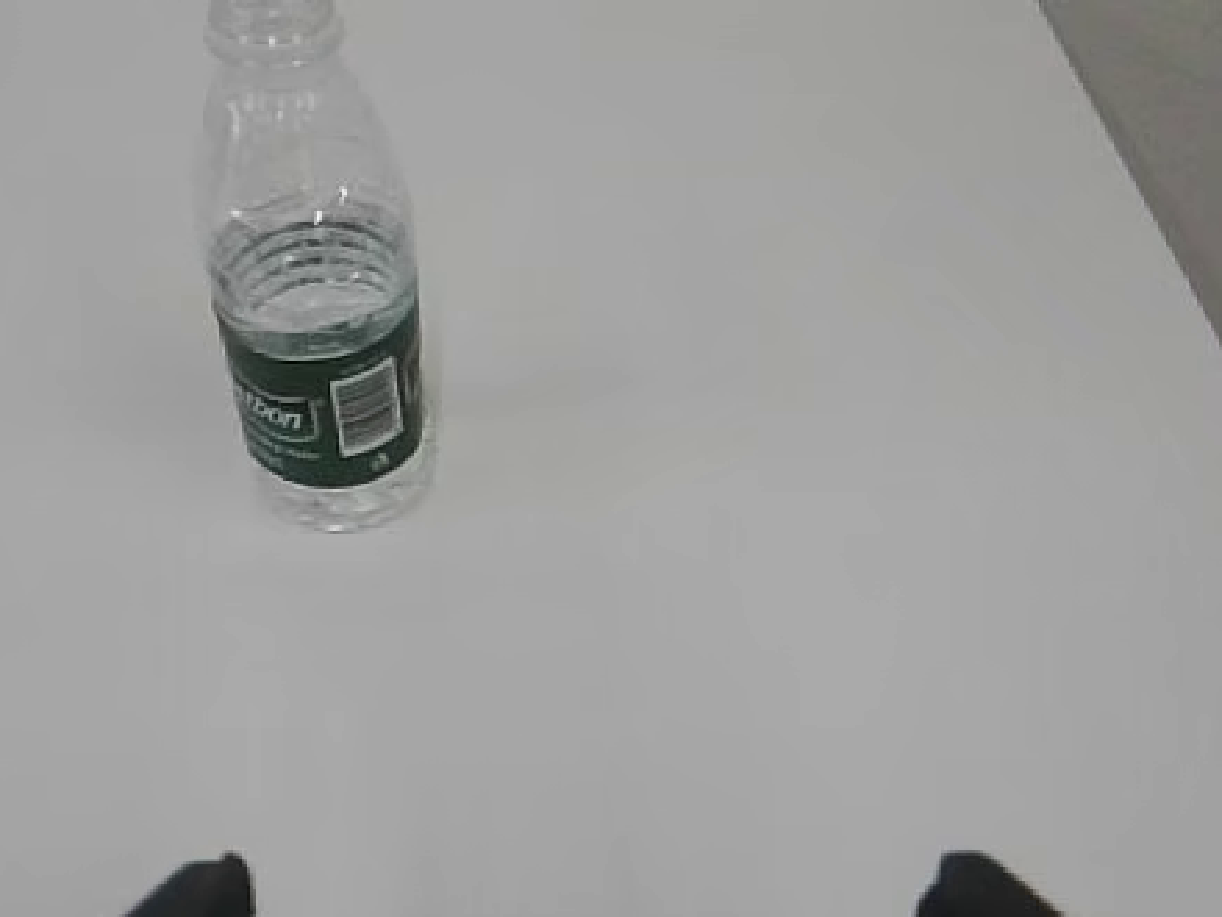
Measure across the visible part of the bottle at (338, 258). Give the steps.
Actual span ≈ 5.9 cm
Edge pixels: (208, 273), (415, 250)
Span in the image = sqrt((415 - 208)^2 + (273 - 250)^2) = 208 px
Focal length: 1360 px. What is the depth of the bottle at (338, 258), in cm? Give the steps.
Depth = focal length * actual span / span in the image = 1360 * 5.9 / 208 = 38.6 cm
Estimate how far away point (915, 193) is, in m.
0.57
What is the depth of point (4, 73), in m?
0.58
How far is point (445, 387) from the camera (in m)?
0.49
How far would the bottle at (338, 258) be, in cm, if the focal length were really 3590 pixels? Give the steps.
Depth = focal length * actual span / span in the image = 3590 * 5.9 / 208 = 101.8 cm
